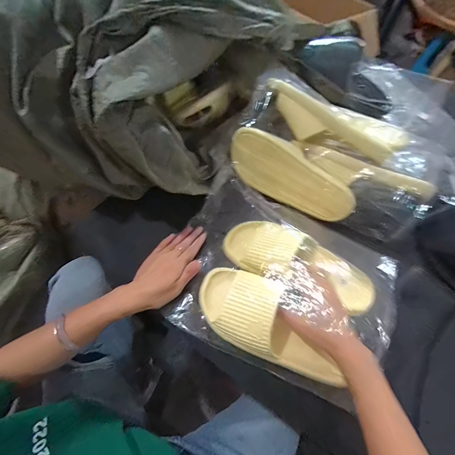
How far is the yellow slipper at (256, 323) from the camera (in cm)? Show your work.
Opposite edges: (200, 307), (341, 372)
Actual span across the view ≈ 21.8 cm
Span in the image = √((341 - 200)² + (372 - 307)²) = 155 px
Focal length ≈ 250 px
Depth = focal length · actual span / span in the image = 250 · 21.8 / 155 = 35.2 cm
